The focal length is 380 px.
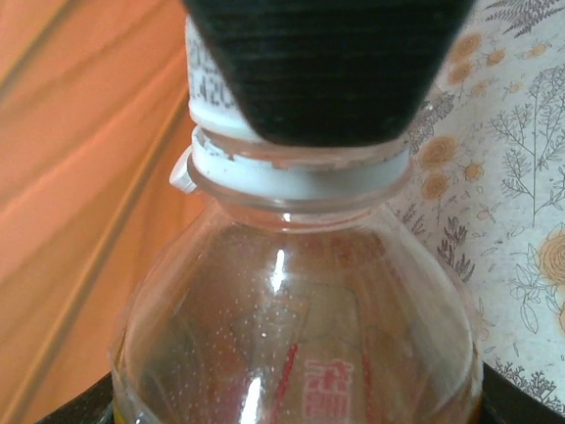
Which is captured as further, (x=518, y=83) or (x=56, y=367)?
(x=56, y=367)

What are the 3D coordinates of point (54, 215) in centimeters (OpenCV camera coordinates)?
(-29.5, 0.5, 49.9)

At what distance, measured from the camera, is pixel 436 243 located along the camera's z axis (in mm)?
330

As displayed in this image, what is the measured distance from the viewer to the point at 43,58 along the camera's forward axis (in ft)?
1.657

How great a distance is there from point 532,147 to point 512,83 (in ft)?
0.274

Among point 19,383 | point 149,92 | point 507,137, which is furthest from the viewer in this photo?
point 149,92

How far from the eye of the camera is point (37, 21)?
50.4 cm

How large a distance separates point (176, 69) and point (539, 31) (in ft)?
1.641

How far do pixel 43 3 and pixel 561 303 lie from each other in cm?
65.8

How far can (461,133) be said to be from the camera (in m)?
0.368

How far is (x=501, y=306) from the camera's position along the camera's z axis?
0.855ft

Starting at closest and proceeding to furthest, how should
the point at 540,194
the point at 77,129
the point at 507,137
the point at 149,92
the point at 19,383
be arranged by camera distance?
1. the point at 540,194
2. the point at 507,137
3. the point at 19,383
4. the point at 77,129
5. the point at 149,92

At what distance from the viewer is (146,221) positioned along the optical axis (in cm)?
56.9

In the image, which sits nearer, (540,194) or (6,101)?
(540,194)

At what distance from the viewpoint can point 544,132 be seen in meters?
0.297

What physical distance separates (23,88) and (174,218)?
257 millimetres

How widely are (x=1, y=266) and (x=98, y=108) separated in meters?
0.239

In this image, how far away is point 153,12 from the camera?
1.987ft

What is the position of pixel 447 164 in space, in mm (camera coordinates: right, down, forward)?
(159, -47, 364)

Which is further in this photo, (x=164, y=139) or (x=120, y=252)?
(x=164, y=139)

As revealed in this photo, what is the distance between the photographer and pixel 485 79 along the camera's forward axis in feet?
1.239

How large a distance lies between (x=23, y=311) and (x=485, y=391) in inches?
21.34

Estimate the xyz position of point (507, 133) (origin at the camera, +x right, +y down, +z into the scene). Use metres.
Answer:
(0.197, -0.069, 0.325)
